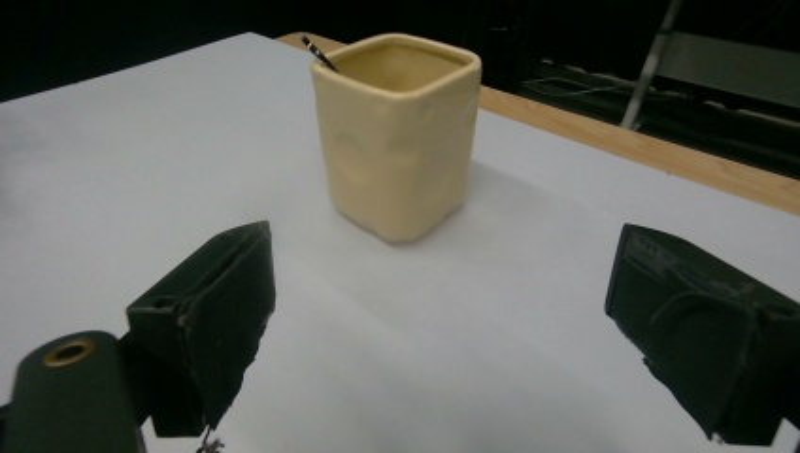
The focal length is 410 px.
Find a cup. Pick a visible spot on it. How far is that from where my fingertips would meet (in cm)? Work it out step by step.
Where the fingertips would meet: at (431, 250), depth: about 11.2 cm
Cup: at (399, 134), depth: about 22.0 cm
Forward = object depth - fingertip depth = 22.0 - 11.2 = 10.8 cm
Right of the fingertips: about -0.9 cm
Down from the fingertips: about -5.5 cm
Distance = sqrt(forward^2 + right^2 + down^2) = sqrt(10.8^2 + (-0.9)^2 + (-5.5)^2) = 12.2 cm
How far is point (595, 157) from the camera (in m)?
0.365
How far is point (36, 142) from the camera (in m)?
0.389
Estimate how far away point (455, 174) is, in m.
0.274
